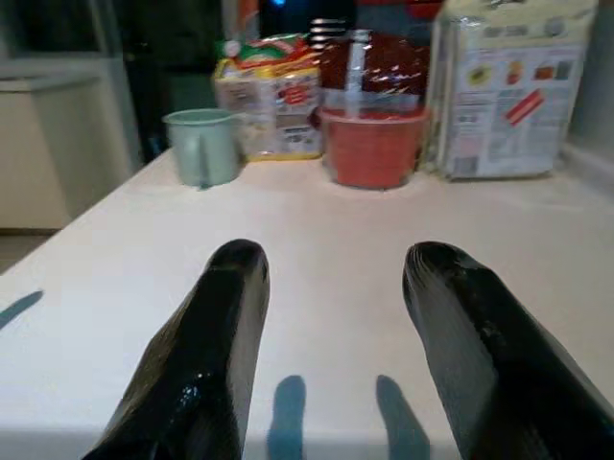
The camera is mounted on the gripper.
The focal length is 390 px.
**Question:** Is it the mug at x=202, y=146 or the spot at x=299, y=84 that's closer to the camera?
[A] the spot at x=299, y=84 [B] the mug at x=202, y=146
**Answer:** B

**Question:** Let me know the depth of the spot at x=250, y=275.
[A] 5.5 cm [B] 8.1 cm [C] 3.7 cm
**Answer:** B

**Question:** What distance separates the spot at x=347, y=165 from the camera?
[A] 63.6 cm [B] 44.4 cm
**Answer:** B

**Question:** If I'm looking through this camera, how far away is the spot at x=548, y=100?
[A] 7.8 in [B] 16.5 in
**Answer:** B

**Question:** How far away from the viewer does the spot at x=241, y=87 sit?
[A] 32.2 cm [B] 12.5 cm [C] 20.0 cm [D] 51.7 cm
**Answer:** D

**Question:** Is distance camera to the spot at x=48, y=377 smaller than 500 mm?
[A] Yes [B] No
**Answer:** A

